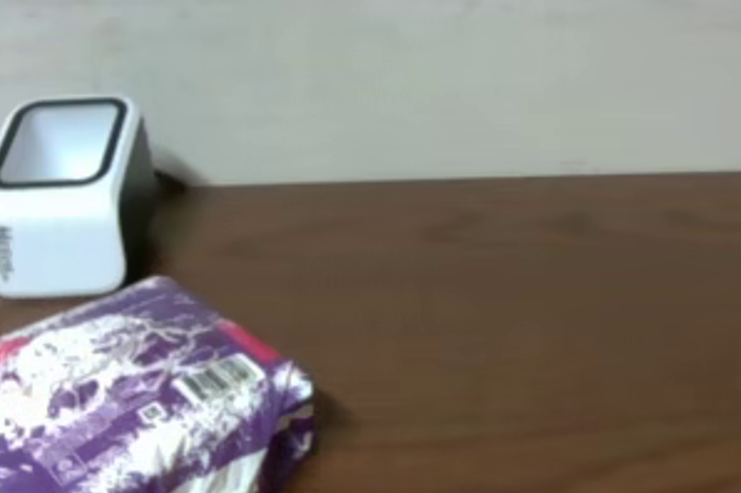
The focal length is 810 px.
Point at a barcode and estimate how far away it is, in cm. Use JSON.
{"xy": [227, 372], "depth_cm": 31.1}
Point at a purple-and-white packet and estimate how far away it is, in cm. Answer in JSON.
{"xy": [110, 427], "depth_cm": 28.1}
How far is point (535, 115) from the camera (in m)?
0.59
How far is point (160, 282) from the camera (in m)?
0.38
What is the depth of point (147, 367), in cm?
30.4
